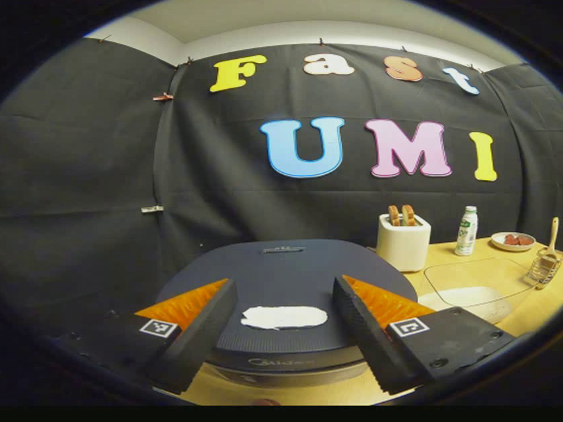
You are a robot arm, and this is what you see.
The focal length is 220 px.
Question: Looking at this photo, what's the depth of the point at 357,234?
Answer: Approximately 0.796 m.

Question: What's the distance between the point at 262,86 and the point at 357,234?
Answer: Approximately 0.790 m.

Question: How far does the point at 262,86 lie from the point of view of this shot?
Answer: Approximately 0.739 m.

Question: The point at 240,213 is how far from the camera?
Answer: Approximately 0.837 m.

Question: which one closer to camera, the point at 457,121 or the point at 168,63?
Answer: The point at 457,121.

